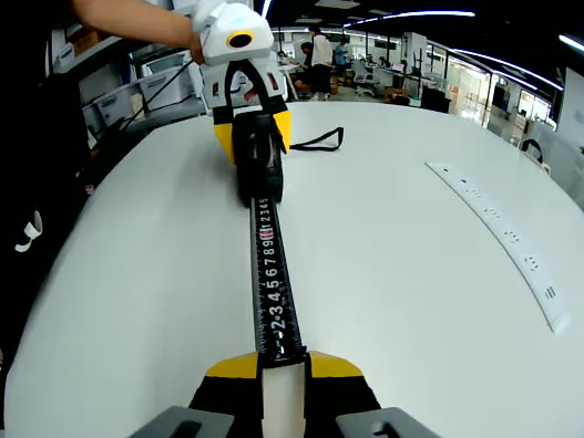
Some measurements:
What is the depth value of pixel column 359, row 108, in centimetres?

57.6 centimetres

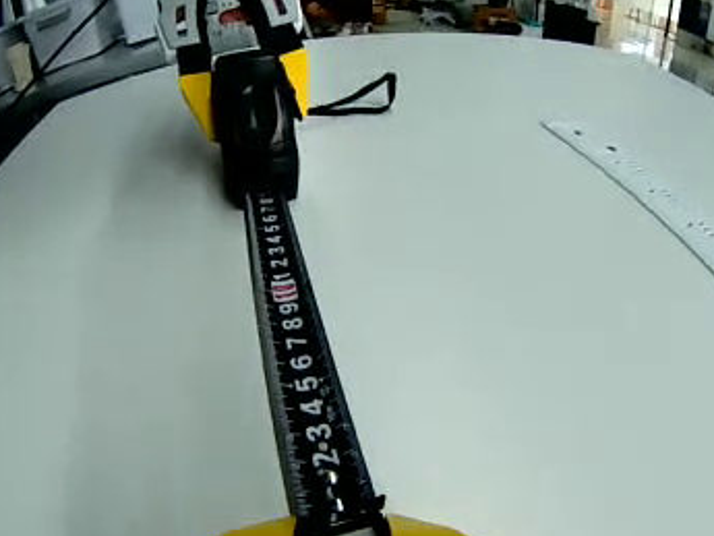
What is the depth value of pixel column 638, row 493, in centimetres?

11.6 centimetres

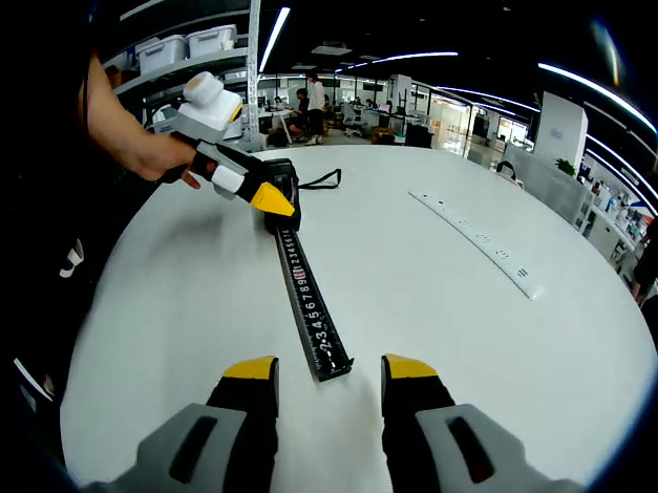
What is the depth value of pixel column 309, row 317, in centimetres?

16.8 centimetres

